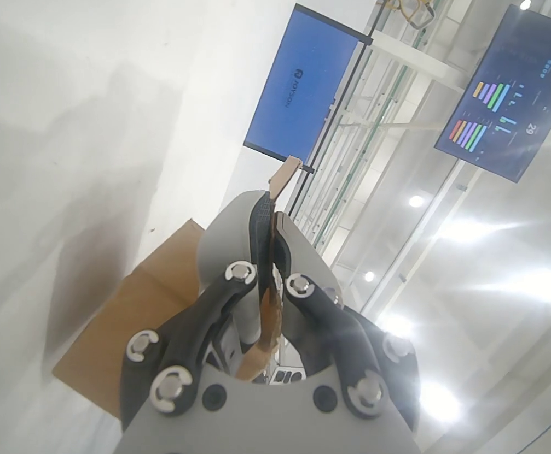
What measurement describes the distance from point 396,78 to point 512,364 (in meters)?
4.545

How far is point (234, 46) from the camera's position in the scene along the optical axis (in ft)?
0.795

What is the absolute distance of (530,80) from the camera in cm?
244.3

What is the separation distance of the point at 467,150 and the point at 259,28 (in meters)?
3.362

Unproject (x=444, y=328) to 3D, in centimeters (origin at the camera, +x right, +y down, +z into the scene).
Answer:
(273.5, 165.4, 423.3)

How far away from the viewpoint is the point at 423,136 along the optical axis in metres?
4.365

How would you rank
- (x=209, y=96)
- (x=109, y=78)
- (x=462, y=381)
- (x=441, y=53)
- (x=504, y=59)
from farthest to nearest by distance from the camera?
(x=462, y=381)
(x=441, y=53)
(x=504, y=59)
(x=209, y=96)
(x=109, y=78)

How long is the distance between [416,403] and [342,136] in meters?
5.476

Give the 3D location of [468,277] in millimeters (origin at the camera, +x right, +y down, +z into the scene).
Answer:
(2968, 778, 3995)

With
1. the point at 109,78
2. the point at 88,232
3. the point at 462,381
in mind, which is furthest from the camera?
the point at 462,381

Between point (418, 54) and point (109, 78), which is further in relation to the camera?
point (418, 54)

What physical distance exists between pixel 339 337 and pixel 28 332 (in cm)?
12.8

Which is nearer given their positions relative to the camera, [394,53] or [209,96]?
[209,96]

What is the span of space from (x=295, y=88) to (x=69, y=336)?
10.040 ft

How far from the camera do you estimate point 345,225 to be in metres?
5.709

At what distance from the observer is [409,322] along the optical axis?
15.001ft

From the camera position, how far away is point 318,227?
5.950 m

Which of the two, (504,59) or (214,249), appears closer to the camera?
(214,249)

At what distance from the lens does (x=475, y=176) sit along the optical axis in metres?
3.734

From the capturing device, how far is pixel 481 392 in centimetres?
396.7

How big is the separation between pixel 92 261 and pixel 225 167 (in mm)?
362

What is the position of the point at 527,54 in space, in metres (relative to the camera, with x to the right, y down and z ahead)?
(2.603, -1.771, 2.421)

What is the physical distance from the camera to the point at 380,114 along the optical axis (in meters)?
4.278
